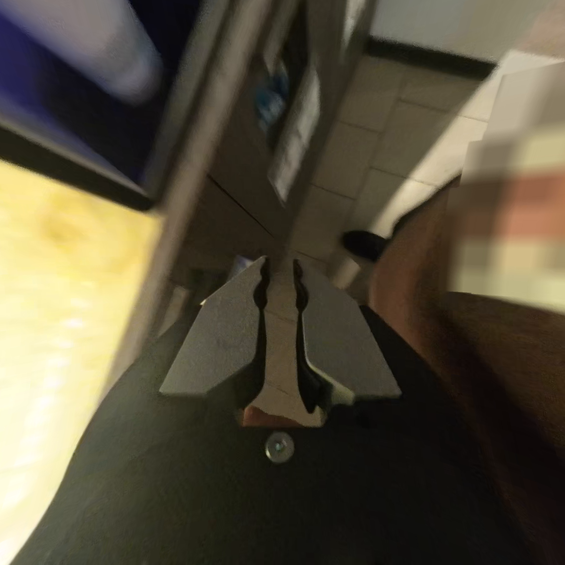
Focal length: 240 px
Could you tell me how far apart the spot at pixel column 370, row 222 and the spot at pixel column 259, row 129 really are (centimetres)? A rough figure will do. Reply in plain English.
The distance is about 76 centimetres.
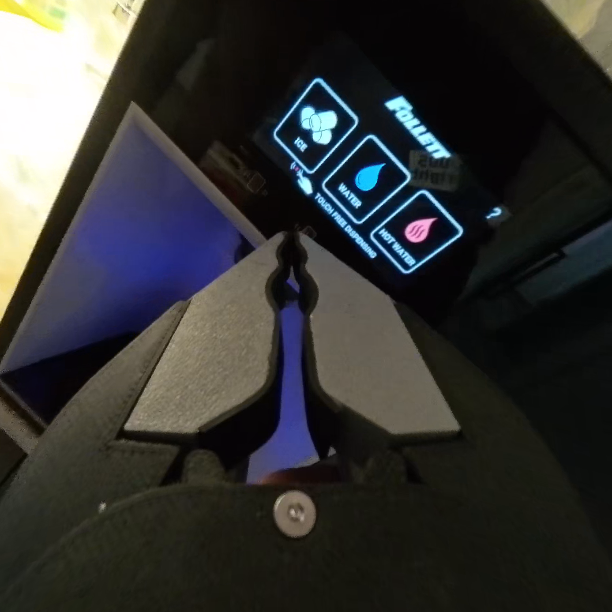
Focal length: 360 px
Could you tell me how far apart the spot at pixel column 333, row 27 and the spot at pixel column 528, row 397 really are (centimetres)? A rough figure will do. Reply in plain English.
The distance is about 17 centimetres.
